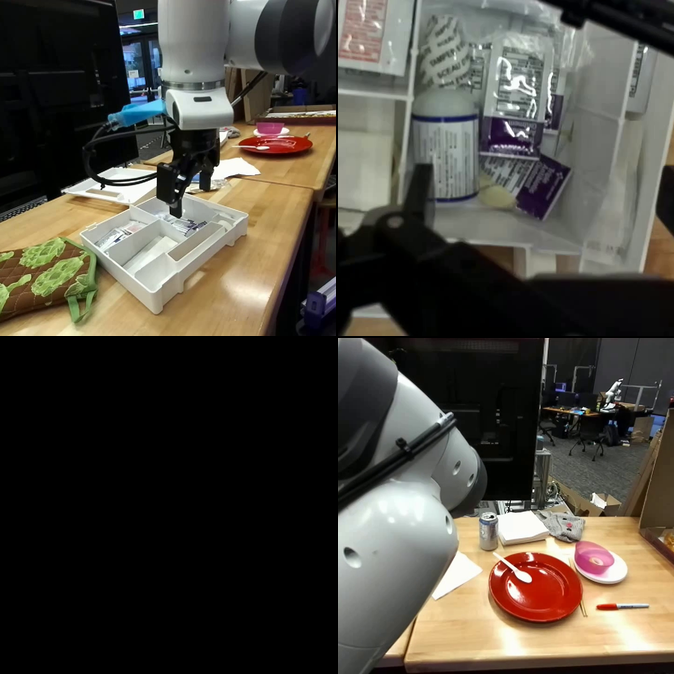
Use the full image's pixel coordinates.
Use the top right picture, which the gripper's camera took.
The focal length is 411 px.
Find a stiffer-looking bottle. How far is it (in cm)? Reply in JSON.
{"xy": [444, 157], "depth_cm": 20.1}
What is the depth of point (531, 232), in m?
0.222
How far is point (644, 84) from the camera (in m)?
0.227
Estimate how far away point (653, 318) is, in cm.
8.3
